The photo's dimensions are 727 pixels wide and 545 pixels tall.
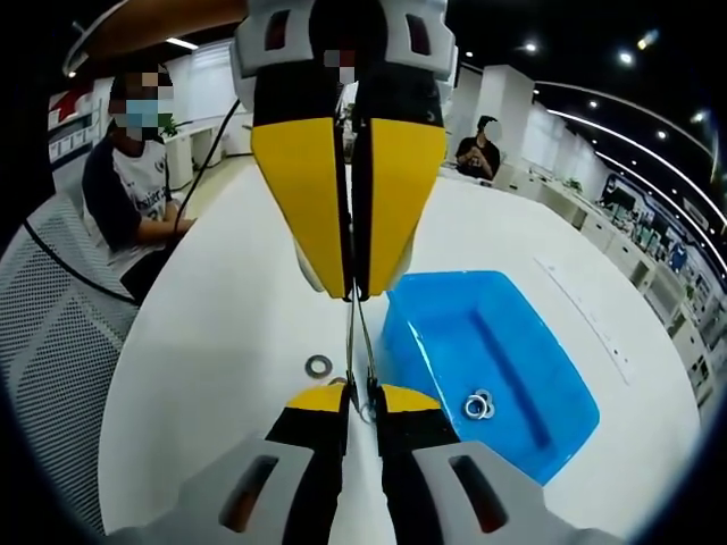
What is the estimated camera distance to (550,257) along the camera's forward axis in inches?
15.17

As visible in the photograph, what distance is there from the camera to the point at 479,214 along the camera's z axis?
1.586 feet

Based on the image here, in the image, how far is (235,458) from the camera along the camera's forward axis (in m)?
0.044

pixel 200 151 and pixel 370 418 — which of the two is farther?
pixel 200 151

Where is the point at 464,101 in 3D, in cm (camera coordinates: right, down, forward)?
(183.0, -328.6, 331.5)

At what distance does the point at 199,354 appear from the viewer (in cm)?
14.7

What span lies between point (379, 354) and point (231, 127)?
4753 mm

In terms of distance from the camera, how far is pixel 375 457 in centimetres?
11.6

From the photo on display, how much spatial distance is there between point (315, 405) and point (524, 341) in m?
0.175

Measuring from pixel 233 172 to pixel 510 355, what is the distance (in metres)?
3.832

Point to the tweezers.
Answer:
(366, 338)

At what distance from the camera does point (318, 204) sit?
0.053 meters

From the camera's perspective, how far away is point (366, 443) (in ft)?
0.404

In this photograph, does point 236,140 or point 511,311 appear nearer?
point 511,311

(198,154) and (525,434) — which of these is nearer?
(525,434)

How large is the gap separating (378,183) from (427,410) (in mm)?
78

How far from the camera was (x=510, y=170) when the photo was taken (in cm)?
308.8

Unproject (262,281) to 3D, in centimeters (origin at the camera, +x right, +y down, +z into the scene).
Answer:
(-10.2, 0.3, 22.3)
